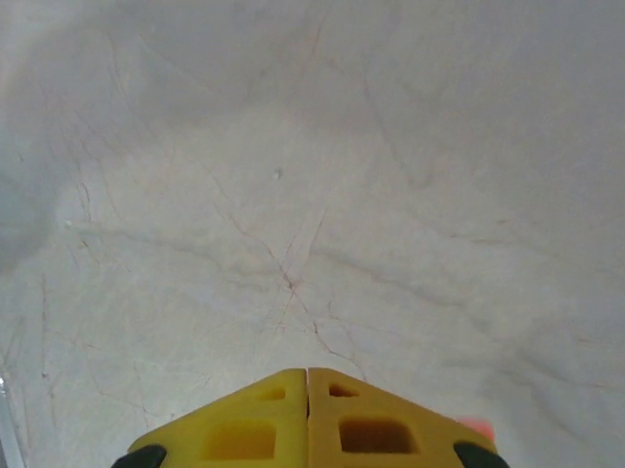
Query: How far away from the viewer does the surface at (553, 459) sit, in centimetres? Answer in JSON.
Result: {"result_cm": 15.5}
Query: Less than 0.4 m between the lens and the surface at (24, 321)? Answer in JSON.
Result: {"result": true}
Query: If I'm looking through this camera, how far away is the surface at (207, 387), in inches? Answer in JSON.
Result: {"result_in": 7.7}
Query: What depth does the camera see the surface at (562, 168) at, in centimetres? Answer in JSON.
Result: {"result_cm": 18.2}
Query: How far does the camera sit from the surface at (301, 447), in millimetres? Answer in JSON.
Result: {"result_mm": 64}
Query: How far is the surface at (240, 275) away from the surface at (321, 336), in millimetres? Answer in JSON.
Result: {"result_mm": 47}
